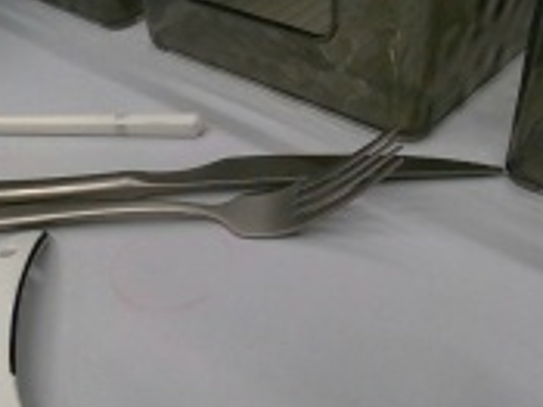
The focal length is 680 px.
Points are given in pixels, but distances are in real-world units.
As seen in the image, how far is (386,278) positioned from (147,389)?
0.077 metres

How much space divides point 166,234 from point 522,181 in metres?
0.118

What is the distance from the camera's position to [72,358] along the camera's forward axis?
189 mm

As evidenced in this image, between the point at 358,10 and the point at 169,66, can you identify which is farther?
the point at 169,66

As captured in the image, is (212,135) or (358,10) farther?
(212,135)

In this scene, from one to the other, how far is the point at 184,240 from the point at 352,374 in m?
0.075

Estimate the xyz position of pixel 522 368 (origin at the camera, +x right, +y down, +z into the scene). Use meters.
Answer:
(0.064, 0.042, 0.174)

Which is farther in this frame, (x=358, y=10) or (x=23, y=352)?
(x=358, y=10)

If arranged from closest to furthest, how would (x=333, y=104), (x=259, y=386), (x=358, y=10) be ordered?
(x=259, y=386) → (x=358, y=10) → (x=333, y=104)

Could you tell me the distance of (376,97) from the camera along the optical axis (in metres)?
0.246

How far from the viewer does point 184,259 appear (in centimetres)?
21.6

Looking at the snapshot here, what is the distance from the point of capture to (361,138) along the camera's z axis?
0.836 ft

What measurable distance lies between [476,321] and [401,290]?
2.2 cm

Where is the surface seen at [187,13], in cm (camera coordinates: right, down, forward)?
(-3.6, -8.0, 29.4)

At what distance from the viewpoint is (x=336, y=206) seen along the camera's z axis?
0.222 meters

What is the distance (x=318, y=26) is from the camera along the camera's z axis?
9.83 inches

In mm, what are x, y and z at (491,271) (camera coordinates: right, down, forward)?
(63, 20, 200)

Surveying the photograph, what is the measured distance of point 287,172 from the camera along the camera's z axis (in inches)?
9.44

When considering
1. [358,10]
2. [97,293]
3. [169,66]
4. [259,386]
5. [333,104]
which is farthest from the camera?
[169,66]

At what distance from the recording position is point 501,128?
251 mm

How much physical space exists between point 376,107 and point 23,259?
0.133m

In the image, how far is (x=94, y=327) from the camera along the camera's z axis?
0.197 meters

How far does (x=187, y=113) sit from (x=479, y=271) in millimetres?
137
